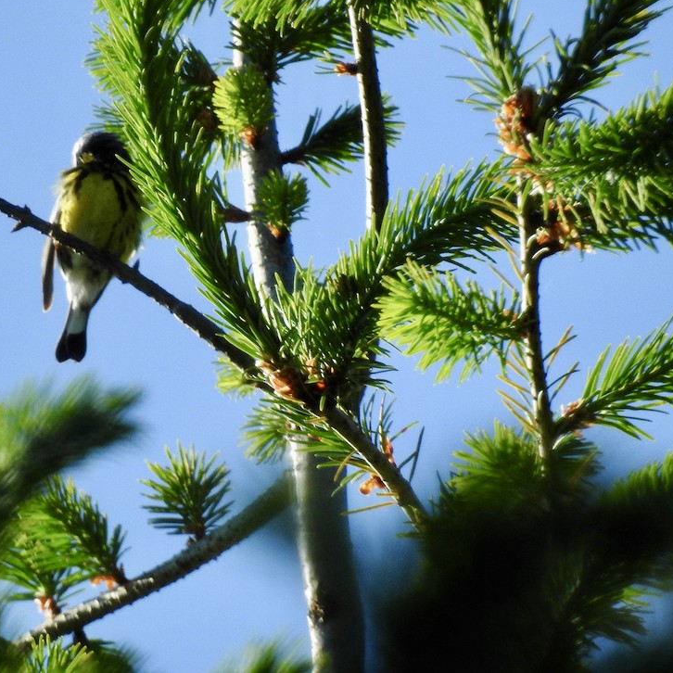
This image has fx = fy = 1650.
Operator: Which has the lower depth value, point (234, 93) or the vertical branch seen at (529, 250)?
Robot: I'd say the vertical branch seen at (529, 250).
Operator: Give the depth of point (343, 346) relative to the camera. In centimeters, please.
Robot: Roughly 76.0 centimeters.
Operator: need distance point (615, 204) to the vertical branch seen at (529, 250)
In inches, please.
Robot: About 1.9 inches.
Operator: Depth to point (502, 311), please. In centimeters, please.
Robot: Around 74.0 centimeters.
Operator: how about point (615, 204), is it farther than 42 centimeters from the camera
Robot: Yes
